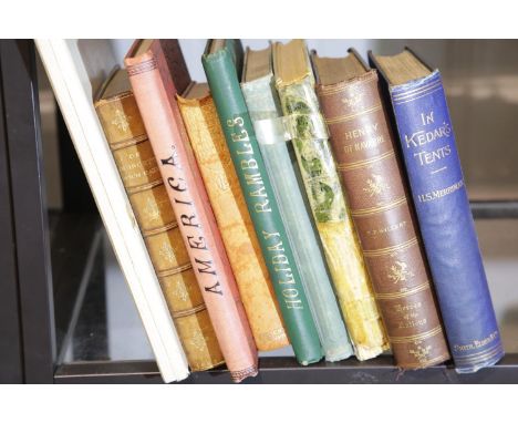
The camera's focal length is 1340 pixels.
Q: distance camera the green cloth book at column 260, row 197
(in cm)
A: 80.9 cm
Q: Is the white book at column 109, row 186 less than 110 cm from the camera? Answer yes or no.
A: Yes
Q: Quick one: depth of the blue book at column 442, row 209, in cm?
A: 80.4 cm
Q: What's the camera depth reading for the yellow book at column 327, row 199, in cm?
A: 81.2 cm
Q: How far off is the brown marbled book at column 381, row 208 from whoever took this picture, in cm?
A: 80.5 cm
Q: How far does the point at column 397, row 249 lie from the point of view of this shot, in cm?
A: 81.6 cm
